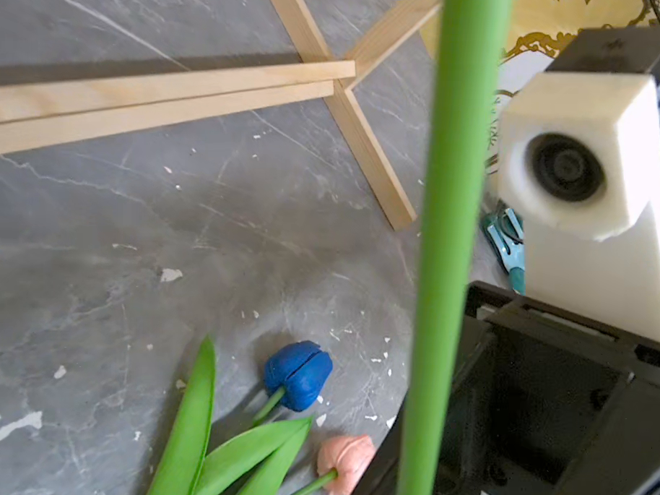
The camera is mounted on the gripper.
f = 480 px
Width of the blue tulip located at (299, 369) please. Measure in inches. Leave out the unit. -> 1.4
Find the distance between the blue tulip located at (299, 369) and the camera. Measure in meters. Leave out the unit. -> 0.288
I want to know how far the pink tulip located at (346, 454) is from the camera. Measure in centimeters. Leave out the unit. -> 29.8
